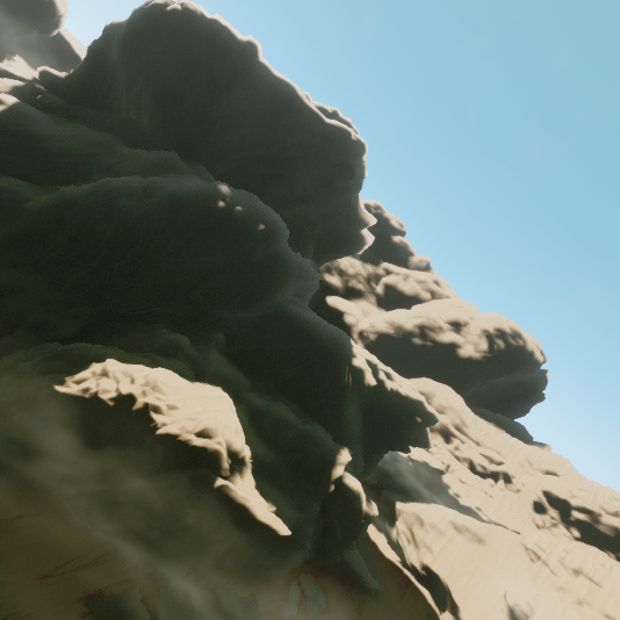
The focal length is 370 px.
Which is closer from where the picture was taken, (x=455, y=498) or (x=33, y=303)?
(x=33, y=303)

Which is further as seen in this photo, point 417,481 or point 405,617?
point 417,481

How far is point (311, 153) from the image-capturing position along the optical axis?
165 feet

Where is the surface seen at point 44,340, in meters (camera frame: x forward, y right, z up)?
(27.60, -20.19, -2.29)

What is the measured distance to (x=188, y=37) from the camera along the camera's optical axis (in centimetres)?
4520

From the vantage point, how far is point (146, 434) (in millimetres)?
19034

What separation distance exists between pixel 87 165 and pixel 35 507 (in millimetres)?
35359

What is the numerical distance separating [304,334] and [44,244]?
2556cm

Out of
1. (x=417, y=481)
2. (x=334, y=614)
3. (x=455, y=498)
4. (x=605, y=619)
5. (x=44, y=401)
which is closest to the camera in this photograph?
(x=44, y=401)

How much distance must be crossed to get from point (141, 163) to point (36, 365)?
26.8 meters

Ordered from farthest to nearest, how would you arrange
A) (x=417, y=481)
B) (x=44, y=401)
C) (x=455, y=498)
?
(x=417, y=481)
(x=455, y=498)
(x=44, y=401)

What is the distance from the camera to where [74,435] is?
19.3 meters

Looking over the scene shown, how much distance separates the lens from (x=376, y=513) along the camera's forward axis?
35848 mm

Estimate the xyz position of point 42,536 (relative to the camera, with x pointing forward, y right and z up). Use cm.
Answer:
(1938, -1415, -1194)

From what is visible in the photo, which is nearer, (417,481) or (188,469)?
(188,469)

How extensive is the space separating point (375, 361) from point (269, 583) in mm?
25604

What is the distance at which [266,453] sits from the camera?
27957 mm

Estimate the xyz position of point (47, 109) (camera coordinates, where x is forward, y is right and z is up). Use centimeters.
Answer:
(4646, -3412, 2599)

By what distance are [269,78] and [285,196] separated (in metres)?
15.1

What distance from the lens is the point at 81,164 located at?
4037 centimetres

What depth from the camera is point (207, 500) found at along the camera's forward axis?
19725 mm

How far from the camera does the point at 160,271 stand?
106 ft

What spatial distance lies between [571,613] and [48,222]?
199 ft
